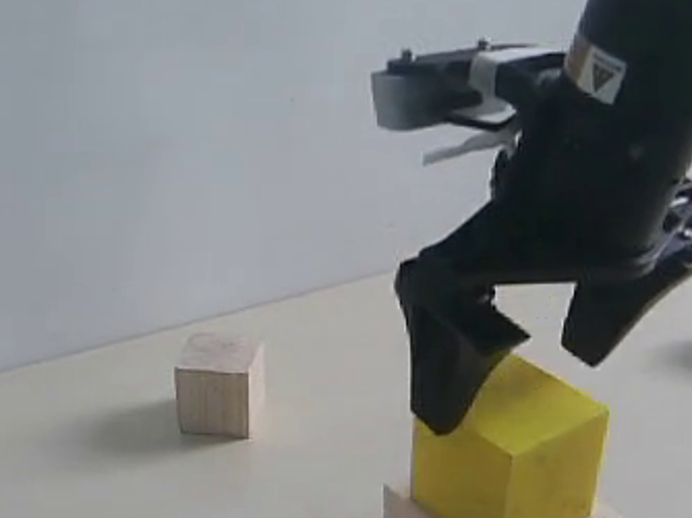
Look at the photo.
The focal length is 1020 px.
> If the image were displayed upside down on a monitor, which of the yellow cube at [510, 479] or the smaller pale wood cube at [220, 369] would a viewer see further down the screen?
the smaller pale wood cube
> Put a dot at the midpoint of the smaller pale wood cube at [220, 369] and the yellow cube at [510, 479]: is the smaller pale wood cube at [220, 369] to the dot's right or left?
left
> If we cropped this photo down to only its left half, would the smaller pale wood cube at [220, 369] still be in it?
yes
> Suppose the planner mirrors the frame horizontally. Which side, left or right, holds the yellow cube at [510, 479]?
left
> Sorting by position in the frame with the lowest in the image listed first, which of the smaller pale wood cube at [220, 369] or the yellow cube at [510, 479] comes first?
the yellow cube
